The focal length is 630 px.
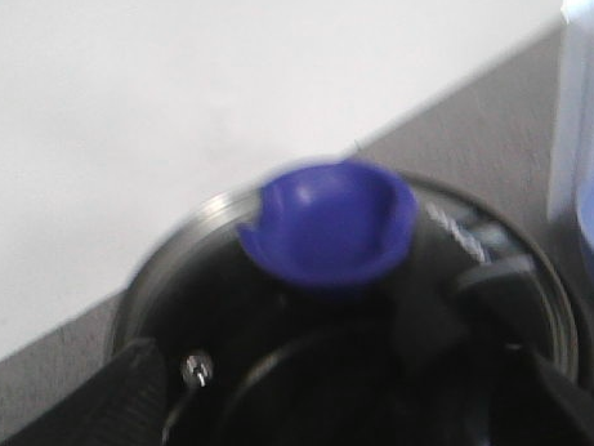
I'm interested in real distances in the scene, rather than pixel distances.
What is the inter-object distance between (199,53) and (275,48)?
0.07 metres

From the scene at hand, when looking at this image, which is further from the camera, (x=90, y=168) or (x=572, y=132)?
(x=572, y=132)

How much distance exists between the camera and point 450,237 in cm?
24.4

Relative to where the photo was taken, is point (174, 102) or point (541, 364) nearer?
point (541, 364)

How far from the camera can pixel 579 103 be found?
0.60 metres

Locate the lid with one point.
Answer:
[347,427]

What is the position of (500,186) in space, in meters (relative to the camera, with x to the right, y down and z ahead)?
(0.169, -0.030, 0.518)

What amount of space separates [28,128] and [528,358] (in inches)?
14.43

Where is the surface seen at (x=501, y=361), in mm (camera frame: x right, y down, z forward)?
(35, 24, 109)

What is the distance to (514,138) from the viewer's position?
56.9cm

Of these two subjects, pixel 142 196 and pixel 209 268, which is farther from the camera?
pixel 142 196

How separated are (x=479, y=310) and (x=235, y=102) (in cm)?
31.0

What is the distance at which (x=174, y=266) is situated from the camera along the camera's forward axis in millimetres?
271

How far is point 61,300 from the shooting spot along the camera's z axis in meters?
0.47

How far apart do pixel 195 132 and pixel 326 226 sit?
27.9 cm

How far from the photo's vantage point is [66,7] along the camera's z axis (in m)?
0.38

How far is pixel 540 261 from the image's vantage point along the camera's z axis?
236 millimetres

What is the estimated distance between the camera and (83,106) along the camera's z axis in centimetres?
41.4

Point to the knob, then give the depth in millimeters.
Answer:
(327, 226), 217 millimeters
